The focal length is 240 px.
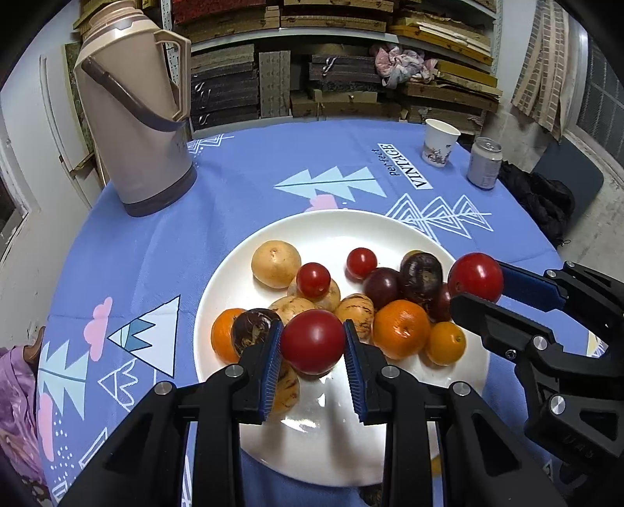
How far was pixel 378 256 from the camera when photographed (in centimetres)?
25.2

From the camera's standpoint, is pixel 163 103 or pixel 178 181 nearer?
pixel 163 103

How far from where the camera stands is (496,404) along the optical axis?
15.2 centimetres

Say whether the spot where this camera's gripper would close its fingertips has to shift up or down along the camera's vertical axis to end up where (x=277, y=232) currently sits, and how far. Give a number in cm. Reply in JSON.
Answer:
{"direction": "up", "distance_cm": 6.9}

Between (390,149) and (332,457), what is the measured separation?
20.00 inches

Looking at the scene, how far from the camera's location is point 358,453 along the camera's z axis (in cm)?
13.7

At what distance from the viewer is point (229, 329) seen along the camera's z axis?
0.163 metres

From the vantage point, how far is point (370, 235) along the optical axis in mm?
258

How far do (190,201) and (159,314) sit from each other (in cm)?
19.9

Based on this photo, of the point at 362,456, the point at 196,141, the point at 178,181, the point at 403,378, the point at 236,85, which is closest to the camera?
the point at 403,378

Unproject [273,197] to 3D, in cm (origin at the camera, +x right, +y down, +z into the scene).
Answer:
(-5.7, -9.7, 33.1)

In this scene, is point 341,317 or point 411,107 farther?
point 411,107

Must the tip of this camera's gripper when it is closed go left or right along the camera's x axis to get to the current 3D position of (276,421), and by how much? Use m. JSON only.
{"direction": "left", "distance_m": 0.028}

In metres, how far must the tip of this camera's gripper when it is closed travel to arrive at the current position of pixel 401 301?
0.084

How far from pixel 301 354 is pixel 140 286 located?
253mm

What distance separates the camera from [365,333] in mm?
173

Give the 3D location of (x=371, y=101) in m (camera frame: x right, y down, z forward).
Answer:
(0.326, -0.906, 1.073)

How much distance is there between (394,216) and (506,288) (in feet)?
0.727

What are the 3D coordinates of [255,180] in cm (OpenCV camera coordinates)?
(-9.2, -13.6, 36.0)

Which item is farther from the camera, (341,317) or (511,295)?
(341,317)

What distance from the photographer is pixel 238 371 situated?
7.7 cm

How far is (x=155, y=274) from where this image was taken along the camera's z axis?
0.252 m

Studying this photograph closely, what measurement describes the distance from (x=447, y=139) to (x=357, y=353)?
0.437 meters

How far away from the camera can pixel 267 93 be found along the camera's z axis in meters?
1.012

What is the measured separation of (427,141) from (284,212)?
1.049 feet

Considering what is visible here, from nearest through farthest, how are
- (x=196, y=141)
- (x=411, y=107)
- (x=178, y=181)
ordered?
(x=178, y=181)
(x=196, y=141)
(x=411, y=107)

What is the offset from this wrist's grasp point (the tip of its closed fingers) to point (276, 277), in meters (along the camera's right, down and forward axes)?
(-0.032, -0.025, 0.077)
